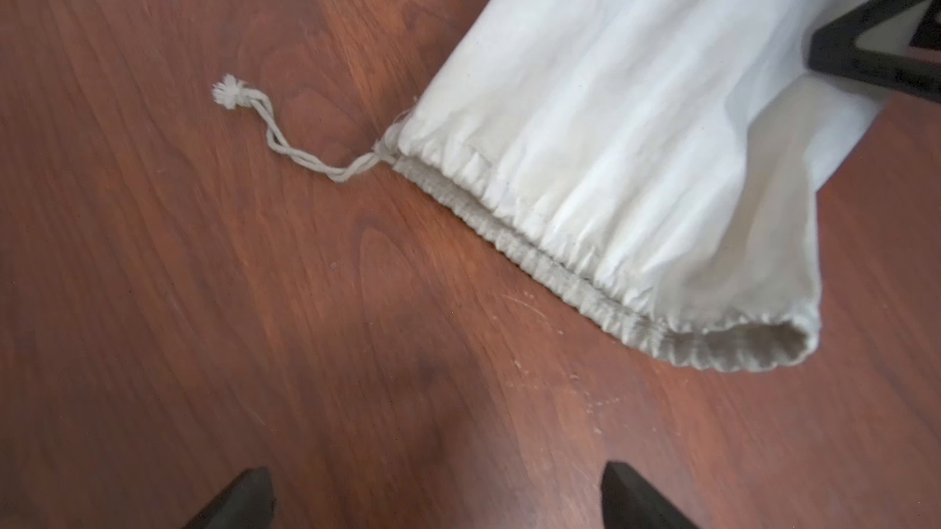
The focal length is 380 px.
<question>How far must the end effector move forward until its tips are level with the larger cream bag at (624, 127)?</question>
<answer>around 85 mm</answer>
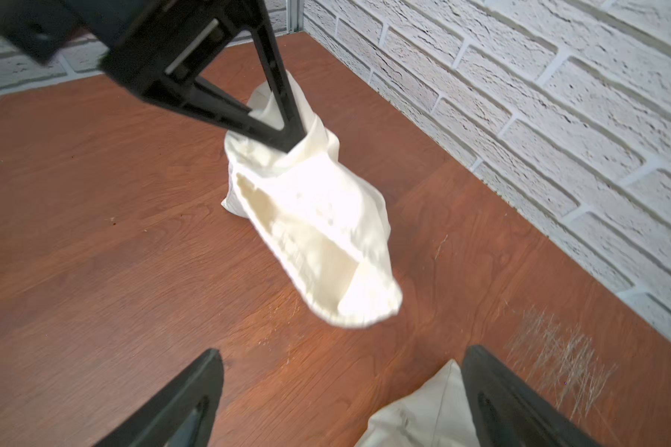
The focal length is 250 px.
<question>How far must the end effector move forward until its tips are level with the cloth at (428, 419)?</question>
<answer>around 73 mm</answer>
